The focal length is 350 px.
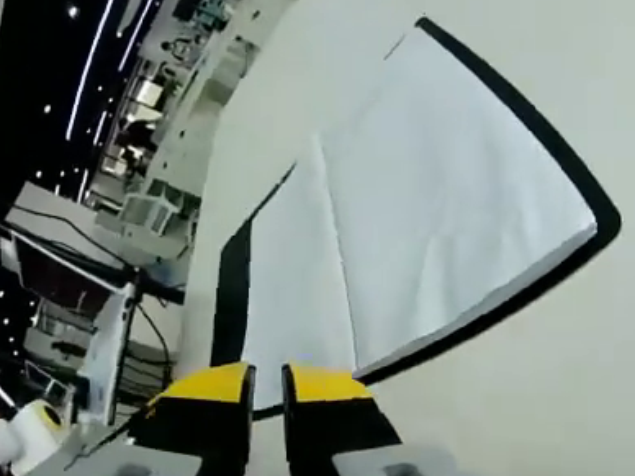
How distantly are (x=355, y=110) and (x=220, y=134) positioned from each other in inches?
29.54

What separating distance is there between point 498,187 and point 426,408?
146 millimetres

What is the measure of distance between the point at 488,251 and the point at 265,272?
0.987 feet

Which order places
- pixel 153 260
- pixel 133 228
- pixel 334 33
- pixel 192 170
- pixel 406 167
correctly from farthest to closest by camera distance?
pixel 153 260, pixel 133 228, pixel 192 170, pixel 334 33, pixel 406 167

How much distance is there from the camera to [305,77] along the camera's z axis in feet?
1.91

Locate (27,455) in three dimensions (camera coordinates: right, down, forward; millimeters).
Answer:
(-216, 182, 157)

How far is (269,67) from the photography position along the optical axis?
2.721ft

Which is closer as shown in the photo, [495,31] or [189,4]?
[495,31]

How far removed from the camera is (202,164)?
269.1 cm

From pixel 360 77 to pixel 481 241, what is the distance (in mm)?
301

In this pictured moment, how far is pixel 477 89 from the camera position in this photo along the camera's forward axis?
0.23 m

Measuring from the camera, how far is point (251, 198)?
0.58 meters

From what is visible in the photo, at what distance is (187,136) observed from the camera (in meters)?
2.50

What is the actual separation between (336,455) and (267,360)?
31.1cm

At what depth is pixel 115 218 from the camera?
323.8cm

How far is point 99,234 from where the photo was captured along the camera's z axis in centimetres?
340.4

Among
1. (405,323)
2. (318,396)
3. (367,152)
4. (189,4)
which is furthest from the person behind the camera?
(189,4)

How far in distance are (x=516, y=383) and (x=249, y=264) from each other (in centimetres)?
39.4

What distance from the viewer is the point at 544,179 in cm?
17.0

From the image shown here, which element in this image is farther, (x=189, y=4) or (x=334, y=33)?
(x=189, y=4)

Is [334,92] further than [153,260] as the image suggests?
No

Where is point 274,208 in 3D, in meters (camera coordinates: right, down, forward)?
(-0.061, -0.042, 0.488)

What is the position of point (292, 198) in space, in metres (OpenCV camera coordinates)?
(-0.032, -0.051, 0.444)
